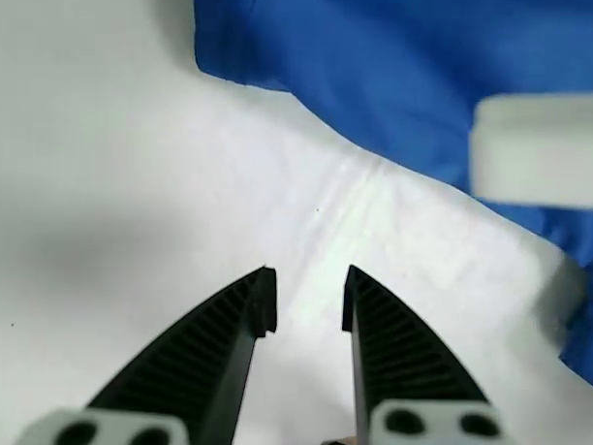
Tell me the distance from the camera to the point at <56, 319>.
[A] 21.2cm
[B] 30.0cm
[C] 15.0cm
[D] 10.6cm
A
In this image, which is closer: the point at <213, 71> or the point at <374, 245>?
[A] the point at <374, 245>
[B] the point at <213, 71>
B
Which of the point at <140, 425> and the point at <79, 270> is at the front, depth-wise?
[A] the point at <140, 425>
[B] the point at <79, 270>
A
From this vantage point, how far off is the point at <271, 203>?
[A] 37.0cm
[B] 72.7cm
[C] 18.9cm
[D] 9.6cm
C
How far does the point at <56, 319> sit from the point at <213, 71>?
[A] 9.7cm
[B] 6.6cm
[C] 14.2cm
C
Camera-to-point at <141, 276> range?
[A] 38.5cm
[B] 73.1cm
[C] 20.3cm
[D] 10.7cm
C
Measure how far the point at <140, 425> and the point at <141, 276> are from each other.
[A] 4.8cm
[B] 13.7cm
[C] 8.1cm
B
